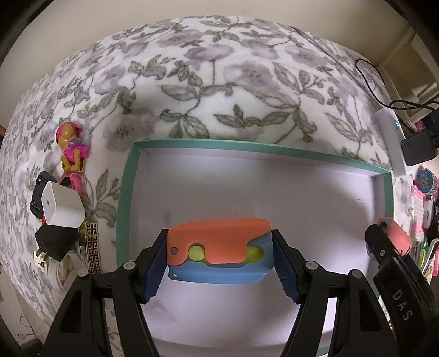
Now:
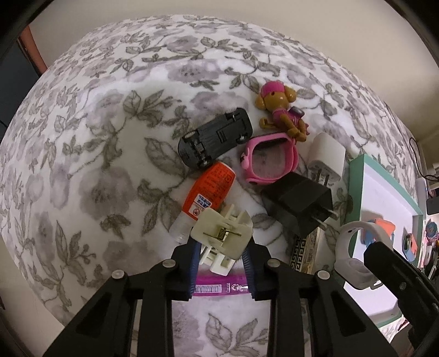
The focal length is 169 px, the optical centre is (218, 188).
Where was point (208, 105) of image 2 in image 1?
[48, 165]
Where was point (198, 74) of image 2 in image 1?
[47, 137]
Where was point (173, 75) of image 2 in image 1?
[37, 147]
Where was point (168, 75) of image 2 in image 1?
[35, 149]
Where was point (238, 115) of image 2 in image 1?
[42, 177]
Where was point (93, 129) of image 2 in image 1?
[20, 202]
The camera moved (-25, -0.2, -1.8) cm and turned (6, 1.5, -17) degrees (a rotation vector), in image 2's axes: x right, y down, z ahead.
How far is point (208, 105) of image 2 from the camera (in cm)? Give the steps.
Match in image 1: (48, 165)
Lens distortion: too large to triangulate
Depth ≈ 18.3 cm
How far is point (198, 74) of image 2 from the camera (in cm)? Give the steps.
Match in image 1: (47, 137)
Lens distortion: too large to triangulate
Depth ≈ 19.6 cm
